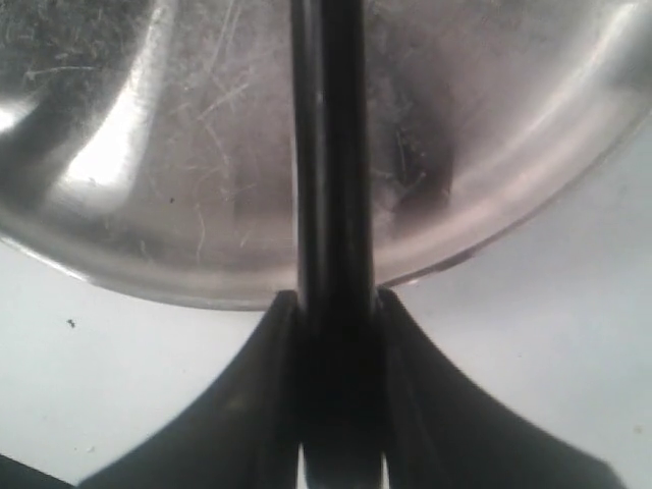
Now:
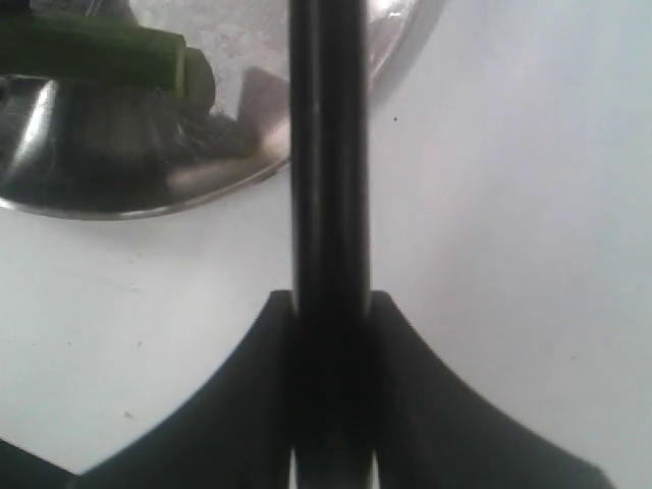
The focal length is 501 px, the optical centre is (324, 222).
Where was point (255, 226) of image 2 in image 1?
[456, 306]
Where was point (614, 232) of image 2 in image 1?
out of view
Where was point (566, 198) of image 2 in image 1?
out of view
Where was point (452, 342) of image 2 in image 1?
out of view
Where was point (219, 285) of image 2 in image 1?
hidden
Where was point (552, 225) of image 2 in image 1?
out of view
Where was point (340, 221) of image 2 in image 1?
moved
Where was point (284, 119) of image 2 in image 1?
[506, 166]
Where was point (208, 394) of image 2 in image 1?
on the gripper
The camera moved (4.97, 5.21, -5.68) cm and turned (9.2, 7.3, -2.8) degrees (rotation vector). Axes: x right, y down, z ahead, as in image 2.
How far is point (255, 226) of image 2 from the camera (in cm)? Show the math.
Match in image 1: (456, 306)
Lens distortion: small
With the camera's turn undone = (456, 306) rotated by (-9.2, -7.3, 2.8) degrees = (387, 394)
Disparity in y = 394 - 226 = 168 px
Pixels from centre = 394 - 222 = 172 px
Depth = (focal length * move down - pixels from centre * move ahead) / disparity = (501 * 5.21 - 172 * (-5.68)) / 168 = (2610.21 - (-976.96)) / 168 = 3587.17 / 168 = 21.4 cm
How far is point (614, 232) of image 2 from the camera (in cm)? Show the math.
Match in image 1: out of view, so can't triangulate
Depth: about 21.5 cm
